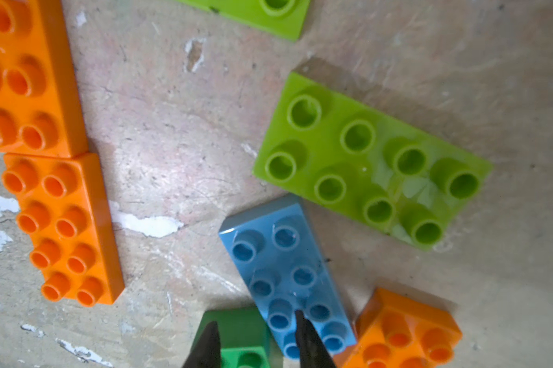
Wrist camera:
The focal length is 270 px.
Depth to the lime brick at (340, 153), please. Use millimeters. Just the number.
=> 80
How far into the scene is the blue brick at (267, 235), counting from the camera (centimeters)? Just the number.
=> 9.4
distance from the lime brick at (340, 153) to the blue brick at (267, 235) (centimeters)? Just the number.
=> 3.6
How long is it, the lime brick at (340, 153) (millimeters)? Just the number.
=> 63
